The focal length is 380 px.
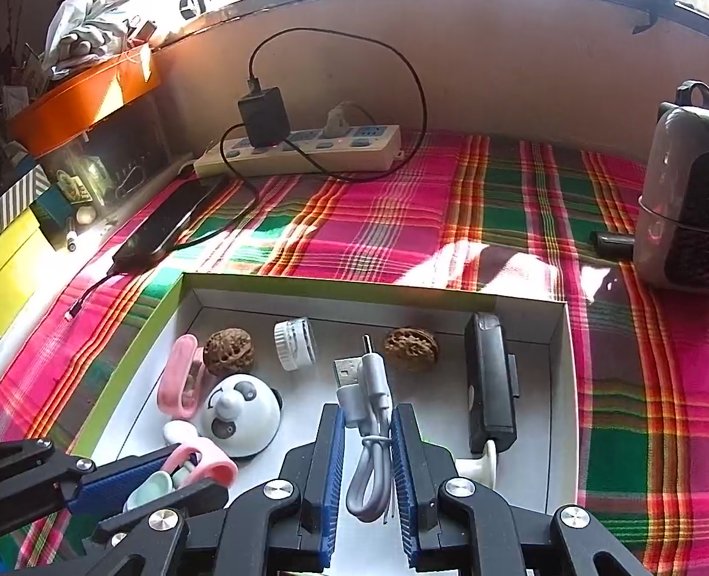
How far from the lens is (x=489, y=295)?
181 mm

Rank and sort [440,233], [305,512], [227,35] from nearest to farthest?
[305,512] < [440,233] < [227,35]

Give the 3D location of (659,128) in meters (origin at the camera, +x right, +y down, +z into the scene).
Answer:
(0.186, -0.105, 0.160)

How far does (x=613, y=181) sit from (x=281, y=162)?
0.37 m

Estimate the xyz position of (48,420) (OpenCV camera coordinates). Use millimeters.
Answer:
(-247, 99, 213)

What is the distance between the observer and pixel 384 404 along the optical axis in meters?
0.12

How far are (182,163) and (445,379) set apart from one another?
54.8 centimetres

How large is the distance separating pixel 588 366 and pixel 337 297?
15.2cm

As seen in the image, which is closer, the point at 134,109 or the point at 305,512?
the point at 305,512

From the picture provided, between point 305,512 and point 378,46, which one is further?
point 378,46

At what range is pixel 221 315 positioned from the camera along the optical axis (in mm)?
255

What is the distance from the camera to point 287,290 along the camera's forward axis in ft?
0.74

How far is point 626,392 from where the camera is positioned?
16.2 cm

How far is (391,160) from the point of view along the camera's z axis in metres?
0.38

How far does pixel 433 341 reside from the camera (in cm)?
18.5

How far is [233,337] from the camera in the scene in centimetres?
20.3

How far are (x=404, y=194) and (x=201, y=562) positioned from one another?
323 mm

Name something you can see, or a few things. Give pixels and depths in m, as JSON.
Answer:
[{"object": "white tray", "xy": [565, 376], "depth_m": 0.154}]
